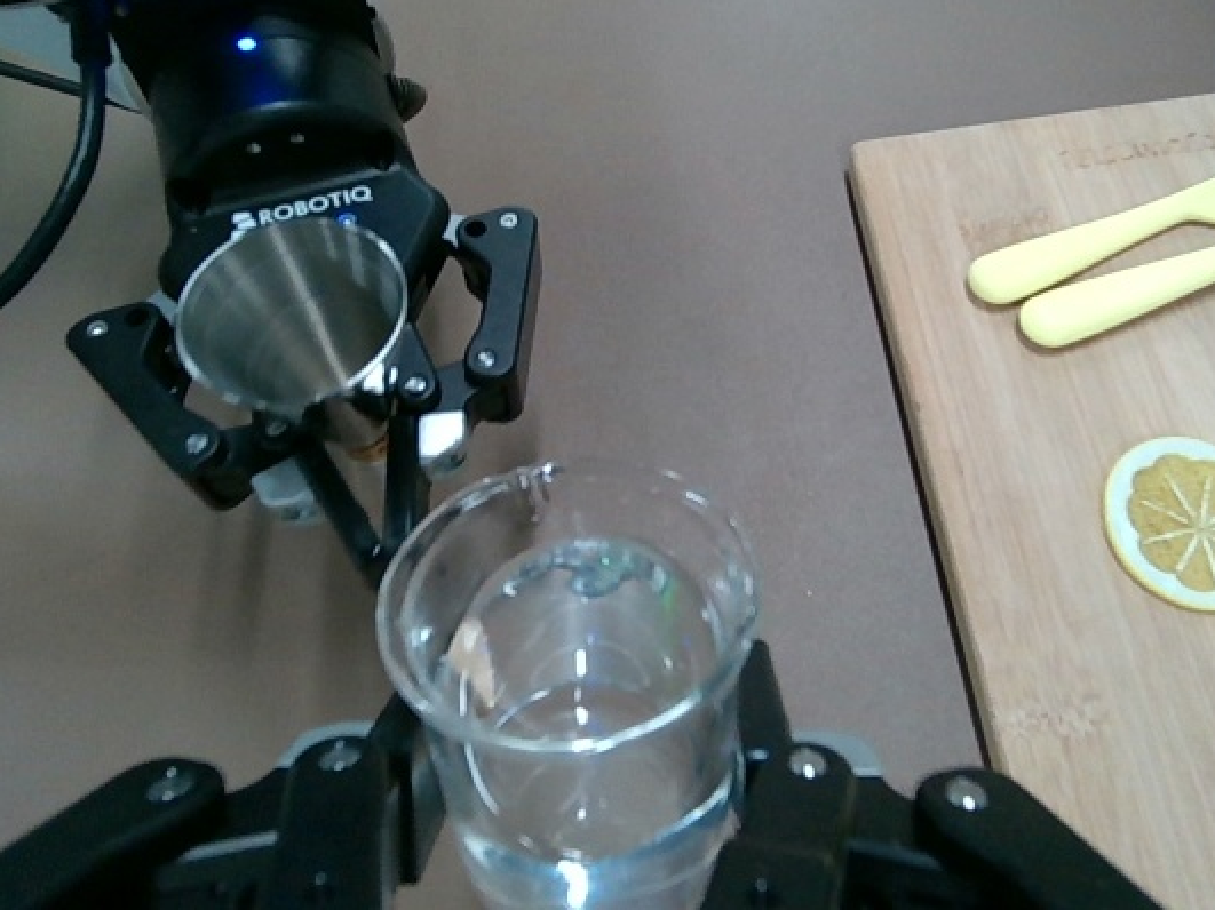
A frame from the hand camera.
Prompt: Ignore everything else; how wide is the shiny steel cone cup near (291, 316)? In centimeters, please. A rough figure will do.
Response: The true width of the shiny steel cone cup near (291, 316) is 5 cm.

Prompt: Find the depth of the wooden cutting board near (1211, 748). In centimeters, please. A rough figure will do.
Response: Along the camera's viewing axis, the wooden cutting board near (1211, 748) is 26 cm out.

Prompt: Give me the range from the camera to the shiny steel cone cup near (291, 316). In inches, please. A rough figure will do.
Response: Looking through the camera, the shiny steel cone cup near (291, 316) is about 8 in away.

